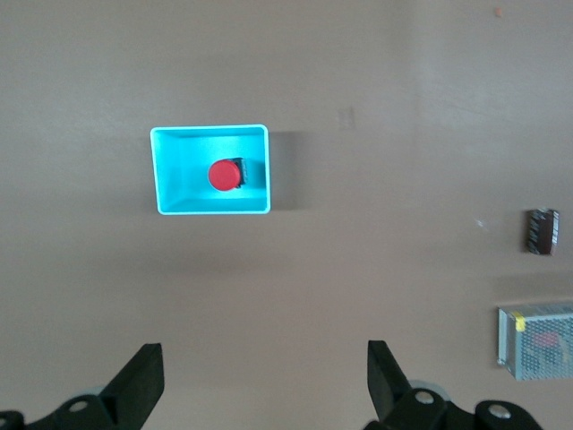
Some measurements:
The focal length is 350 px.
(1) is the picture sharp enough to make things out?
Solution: yes, it's reasonably clear, though a little soft and grainy.
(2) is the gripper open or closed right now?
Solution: open, with its fingers wide apart
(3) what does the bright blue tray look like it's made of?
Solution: smooth plastic
(4) how much do we shift the wrist sideways to center the fingers on the cyan tray at pixel <211, 129>
Solution: 0.085 metres left.
